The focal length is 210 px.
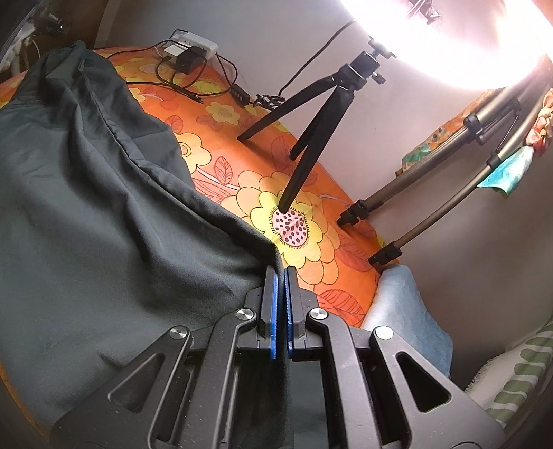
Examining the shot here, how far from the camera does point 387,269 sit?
299 mm

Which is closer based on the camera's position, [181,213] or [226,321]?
[226,321]

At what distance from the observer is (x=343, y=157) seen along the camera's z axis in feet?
1.147

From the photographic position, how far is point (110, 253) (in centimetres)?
11.4

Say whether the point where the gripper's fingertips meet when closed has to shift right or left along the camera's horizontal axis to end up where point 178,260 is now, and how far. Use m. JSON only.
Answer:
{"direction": "left", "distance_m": 0.066}

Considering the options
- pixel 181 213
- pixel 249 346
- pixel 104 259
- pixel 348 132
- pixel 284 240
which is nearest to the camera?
pixel 249 346

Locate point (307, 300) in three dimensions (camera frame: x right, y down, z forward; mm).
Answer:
(15, 37, 91)

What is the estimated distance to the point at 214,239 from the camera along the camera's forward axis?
14.8cm

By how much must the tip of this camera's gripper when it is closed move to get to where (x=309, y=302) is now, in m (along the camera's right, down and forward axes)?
(0.014, 0.001, -0.040)

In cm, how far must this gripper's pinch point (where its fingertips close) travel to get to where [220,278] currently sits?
4.0

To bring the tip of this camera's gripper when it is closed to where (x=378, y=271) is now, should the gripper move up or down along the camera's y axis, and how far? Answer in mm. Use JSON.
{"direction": "down", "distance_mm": 47}

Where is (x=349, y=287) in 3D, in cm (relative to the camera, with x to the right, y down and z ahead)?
(9.6, 8.8, 25.3)

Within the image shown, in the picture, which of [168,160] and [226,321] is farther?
[168,160]

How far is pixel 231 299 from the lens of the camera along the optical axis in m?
0.134

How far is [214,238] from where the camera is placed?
14.8cm

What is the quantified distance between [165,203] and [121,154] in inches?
2.73

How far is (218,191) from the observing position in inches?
8.63

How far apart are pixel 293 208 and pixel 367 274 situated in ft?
0.493

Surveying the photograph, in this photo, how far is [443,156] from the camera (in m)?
0.216

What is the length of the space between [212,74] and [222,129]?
0.189 metres

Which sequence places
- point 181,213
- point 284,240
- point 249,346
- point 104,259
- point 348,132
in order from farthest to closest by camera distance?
point 348,132 → point 284,240 → point 181,213 → point 104,259 → point 249,346

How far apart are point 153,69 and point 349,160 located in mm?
399

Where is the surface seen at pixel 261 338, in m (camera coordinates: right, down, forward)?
(-0.005, 0.043, 0.068)

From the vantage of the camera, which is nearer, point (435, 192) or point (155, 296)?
point (155, 296)

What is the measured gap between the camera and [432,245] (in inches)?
12.84

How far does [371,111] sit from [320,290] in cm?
28.9

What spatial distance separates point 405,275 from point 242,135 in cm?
32.0
